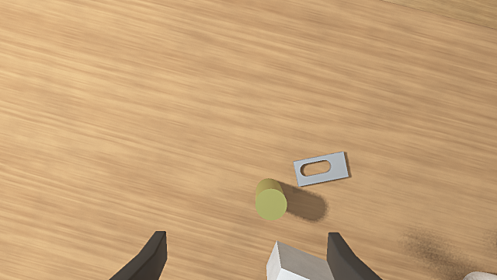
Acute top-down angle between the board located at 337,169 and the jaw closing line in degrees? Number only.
12

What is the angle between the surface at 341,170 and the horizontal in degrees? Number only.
0

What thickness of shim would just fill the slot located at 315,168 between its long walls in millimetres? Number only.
17

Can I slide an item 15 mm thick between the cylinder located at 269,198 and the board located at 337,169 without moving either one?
yes

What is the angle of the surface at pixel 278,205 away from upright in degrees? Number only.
90

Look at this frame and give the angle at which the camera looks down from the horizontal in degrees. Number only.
88

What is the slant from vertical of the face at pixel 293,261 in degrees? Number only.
0

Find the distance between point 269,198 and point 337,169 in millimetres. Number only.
120

